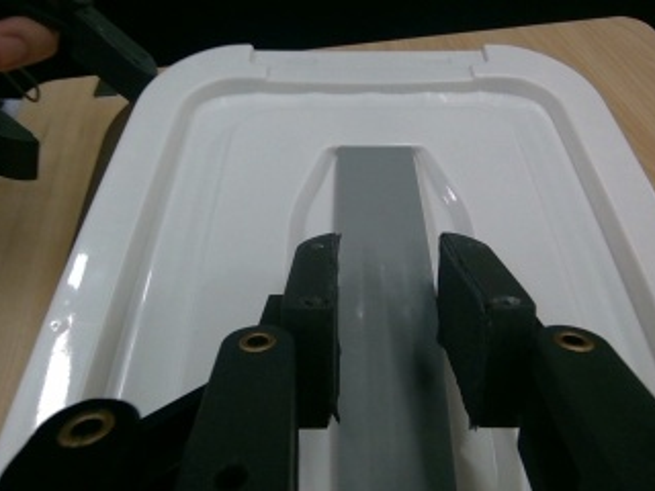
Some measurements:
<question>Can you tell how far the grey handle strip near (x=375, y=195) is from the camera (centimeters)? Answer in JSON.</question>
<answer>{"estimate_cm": 14}</answer>
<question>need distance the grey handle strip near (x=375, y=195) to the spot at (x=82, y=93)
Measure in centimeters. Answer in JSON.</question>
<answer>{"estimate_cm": 37}</answer>
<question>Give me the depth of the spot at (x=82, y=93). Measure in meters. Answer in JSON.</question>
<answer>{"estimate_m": 0.40}</answer>
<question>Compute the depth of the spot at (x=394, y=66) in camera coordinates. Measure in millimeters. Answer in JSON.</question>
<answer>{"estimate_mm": 180}</answer>
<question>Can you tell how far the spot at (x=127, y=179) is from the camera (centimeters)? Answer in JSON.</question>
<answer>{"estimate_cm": 13}</answer>
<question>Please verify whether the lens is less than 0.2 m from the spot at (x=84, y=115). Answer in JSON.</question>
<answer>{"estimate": false}</answer>
